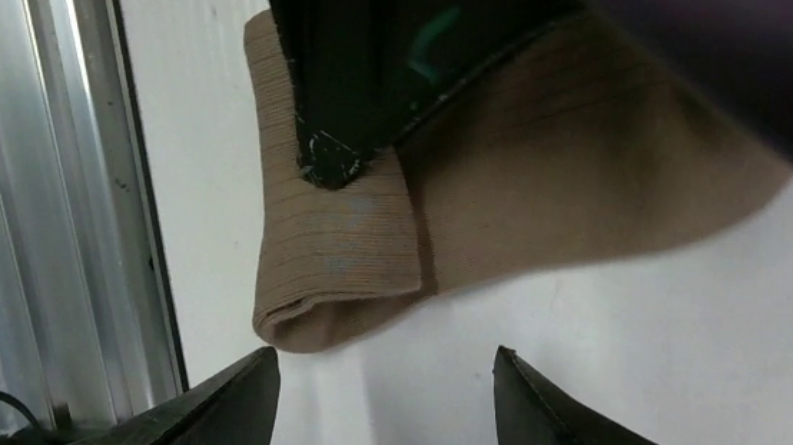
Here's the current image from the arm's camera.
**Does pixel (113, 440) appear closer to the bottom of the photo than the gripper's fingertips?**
Yes.

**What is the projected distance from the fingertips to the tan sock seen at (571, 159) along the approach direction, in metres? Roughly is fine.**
About 0.06 m.

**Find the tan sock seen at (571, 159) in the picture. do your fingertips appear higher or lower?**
Lower.

